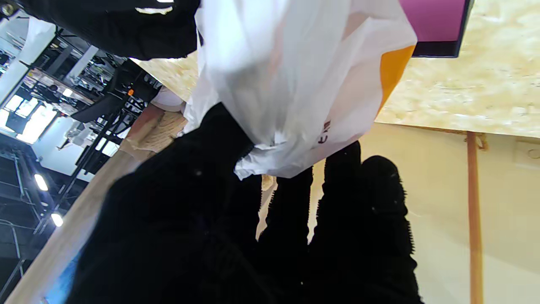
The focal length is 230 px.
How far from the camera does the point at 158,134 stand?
0.89 metres

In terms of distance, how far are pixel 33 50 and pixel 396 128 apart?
346.0 centimetres

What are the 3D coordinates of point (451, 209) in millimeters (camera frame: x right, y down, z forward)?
(263, 77, 327)

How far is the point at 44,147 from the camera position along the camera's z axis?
3833 mm

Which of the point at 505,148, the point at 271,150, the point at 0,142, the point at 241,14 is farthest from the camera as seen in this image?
the point at 0,142

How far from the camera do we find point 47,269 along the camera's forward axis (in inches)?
31.82

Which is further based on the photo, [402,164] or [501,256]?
[402,164]

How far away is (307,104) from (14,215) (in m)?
5.43

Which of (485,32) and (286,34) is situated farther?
(485,32)

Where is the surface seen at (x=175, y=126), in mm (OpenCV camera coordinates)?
(-346, -112, 863)

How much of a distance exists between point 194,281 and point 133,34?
22.8 cm

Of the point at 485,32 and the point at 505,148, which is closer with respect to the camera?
the point at 485,32

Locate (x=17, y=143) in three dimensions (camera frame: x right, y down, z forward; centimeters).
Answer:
(-426.7, -20.4, 385.2)

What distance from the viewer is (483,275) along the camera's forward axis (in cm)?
27.8

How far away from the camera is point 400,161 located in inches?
15.32

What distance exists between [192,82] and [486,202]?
679 mm

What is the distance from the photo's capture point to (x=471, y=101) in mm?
289

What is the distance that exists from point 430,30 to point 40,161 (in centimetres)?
550.9

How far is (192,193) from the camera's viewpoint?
0.210 ft

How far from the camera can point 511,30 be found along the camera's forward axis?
0.660 feet

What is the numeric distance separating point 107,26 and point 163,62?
1.555 feet

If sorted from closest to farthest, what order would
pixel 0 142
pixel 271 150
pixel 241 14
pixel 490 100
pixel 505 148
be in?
pixel 241 14, pixel 271 150, pixel 490 100, pixel 505 148, pixel 0 142

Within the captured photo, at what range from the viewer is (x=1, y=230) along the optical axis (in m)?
3.36
